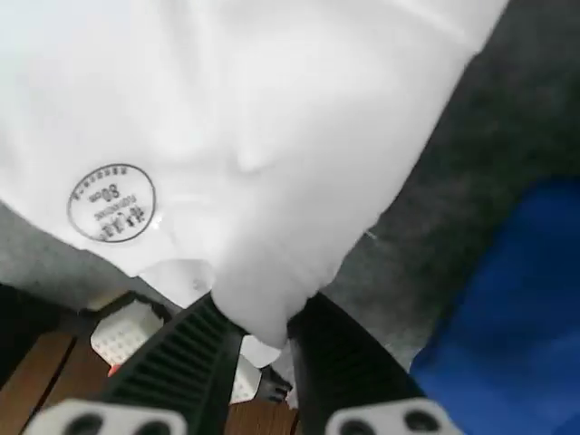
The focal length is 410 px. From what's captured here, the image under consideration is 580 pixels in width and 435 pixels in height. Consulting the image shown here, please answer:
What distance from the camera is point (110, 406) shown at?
2.94 inches

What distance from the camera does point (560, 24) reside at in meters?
0.10

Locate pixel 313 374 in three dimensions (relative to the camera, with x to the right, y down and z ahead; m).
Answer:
(0.003, 0.035, 0.091)

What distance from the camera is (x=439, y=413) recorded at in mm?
74

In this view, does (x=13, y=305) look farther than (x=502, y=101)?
Yes

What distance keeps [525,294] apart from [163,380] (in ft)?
0.32

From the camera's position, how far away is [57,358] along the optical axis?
0.973ft

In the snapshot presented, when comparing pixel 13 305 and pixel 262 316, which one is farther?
pixel 13 305

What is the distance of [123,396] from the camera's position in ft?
0.26

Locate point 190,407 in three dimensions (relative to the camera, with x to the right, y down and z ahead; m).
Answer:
(-0.021, 0.038, 0.081)

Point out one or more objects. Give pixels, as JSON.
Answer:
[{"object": "white shirt", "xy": [226, 119]}]

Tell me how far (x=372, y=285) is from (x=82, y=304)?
0.611ft

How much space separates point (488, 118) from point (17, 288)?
286 millimetres

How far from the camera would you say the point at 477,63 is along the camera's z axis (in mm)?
112

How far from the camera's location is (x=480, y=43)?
10.8 cm

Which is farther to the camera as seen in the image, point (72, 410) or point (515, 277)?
point (515, 277)

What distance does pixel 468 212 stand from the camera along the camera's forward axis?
0.15 meters

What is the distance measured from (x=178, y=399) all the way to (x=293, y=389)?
0.21 meters
